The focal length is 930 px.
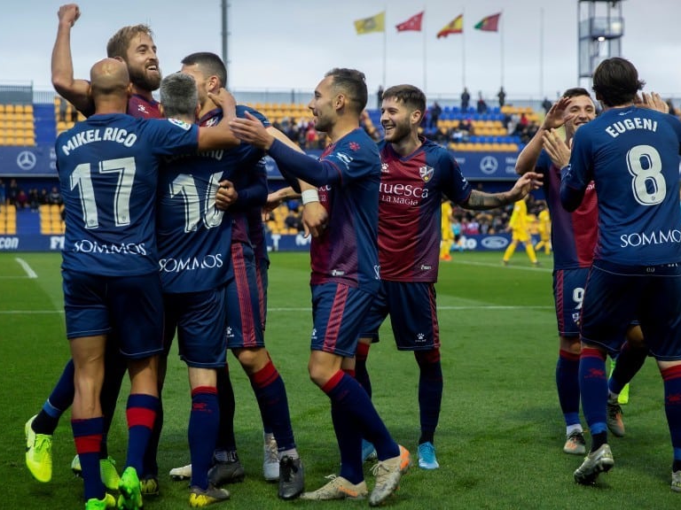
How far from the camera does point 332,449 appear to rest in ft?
19.5

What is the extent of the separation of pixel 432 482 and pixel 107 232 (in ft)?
7.47

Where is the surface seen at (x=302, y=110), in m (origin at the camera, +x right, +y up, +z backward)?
(-1.84, 7.07, -45.09)

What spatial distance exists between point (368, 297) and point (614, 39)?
159 ft

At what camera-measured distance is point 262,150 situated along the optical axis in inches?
191

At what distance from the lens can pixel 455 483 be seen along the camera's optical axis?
5.16 m

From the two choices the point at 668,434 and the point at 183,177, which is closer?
the point at 183,177

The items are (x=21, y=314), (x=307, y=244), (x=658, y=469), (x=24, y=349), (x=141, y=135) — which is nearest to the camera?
(x=141, y=135)

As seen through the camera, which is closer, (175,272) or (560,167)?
(175,272)

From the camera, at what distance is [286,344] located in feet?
34.6

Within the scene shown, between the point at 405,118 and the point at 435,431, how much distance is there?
2197mm

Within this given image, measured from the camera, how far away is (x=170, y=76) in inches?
190

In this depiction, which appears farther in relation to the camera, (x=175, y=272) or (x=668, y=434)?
(x=668, y=434)

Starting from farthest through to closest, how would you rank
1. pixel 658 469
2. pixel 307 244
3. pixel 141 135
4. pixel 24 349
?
pixel 307 244
pixel 24 349
pixel 658 469
pixel 141 135

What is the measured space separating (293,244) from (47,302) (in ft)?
80.2

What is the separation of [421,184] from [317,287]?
1.23m

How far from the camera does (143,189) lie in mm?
4583

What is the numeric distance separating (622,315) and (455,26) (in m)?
47.3

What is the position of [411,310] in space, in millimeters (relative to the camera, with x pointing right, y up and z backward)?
(444, -345, -5794)

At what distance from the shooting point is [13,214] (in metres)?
39.6

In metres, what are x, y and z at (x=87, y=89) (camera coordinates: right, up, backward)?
(-1.35, 0.88, -4.87)

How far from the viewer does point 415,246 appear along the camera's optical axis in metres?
5.82

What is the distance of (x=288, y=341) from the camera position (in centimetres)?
1085
